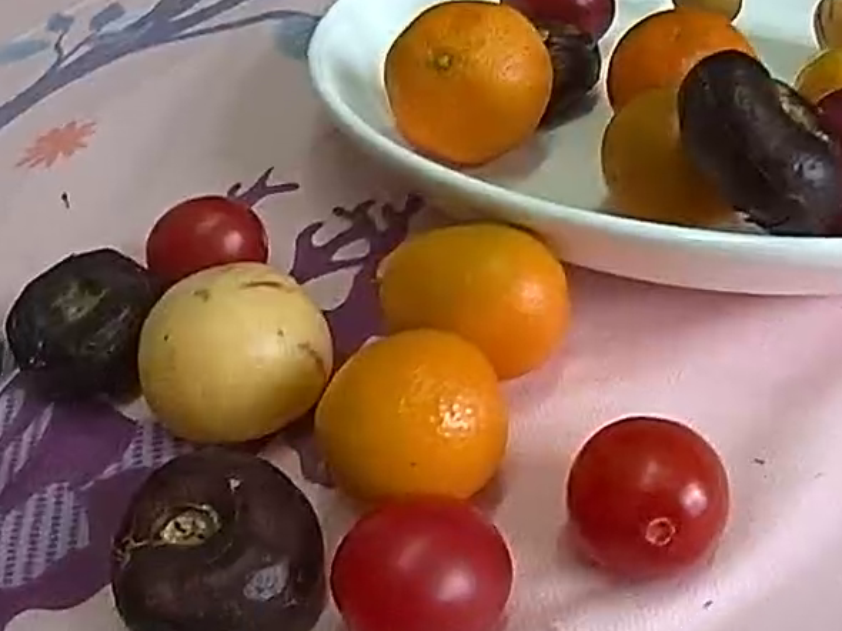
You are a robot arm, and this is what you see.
Can you tell me if the red tomato located at [645, 496] is too wide for a gripper that opens to 3 in?
A) Yes
B) No
B
For the dark purple fruit located at [217, 560] to reach the location of the red tomato located at [645, 496], what distances along the camera's left/right, up/down and forward/back are needed?
A) 2.9 in to the left, 0.5 in up and 0.2 in back
B) 2.9 in to the right, 0.5 in up and 0.2 in back
B
